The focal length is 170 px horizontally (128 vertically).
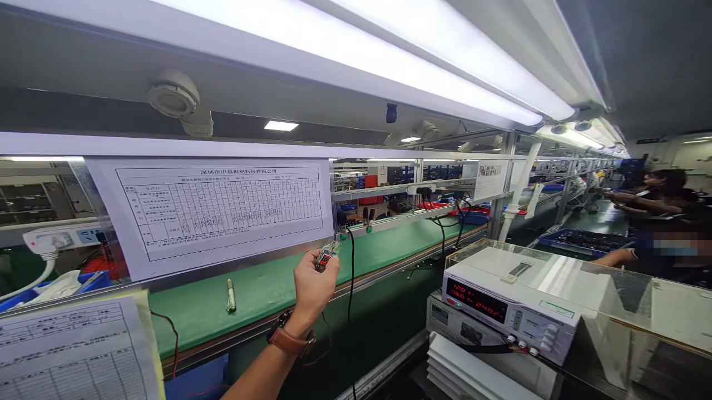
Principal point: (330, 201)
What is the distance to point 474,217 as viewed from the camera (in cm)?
89.7

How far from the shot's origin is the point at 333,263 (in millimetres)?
303

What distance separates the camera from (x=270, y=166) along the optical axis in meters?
0.277

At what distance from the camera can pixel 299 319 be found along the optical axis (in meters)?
0.250

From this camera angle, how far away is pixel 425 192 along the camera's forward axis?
76.2 cm

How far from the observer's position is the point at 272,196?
0.291m

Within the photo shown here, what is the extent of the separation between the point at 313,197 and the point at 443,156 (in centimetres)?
76.5

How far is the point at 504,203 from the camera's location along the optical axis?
0.947 metres

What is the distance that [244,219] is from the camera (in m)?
0.278

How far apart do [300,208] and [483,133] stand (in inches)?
45.89

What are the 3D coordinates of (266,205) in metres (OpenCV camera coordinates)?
(-0.107, 0.008, 0.290)

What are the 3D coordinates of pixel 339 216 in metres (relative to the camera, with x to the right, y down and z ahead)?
(0.018, 0.039, 0.359)

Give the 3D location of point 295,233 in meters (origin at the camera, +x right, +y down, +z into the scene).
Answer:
(-0.064, 0.076, 0.320)

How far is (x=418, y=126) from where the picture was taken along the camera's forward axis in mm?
797

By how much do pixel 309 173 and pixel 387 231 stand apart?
2.477ft
